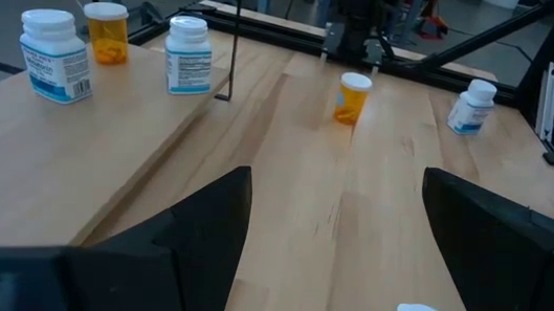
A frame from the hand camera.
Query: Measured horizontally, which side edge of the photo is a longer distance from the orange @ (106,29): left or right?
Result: right
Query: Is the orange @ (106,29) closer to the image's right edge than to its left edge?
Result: no
